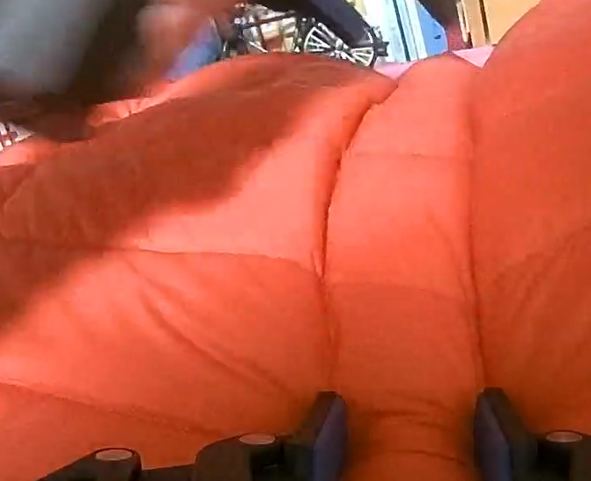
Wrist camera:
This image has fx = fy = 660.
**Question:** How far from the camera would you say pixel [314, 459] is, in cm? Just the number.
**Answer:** 9.8

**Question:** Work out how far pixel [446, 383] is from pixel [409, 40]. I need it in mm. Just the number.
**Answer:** 473

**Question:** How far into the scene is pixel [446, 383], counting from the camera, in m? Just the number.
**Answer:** 0.131

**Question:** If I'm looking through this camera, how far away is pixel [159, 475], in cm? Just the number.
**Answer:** 9.1

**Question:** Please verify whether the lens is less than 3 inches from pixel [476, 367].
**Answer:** no

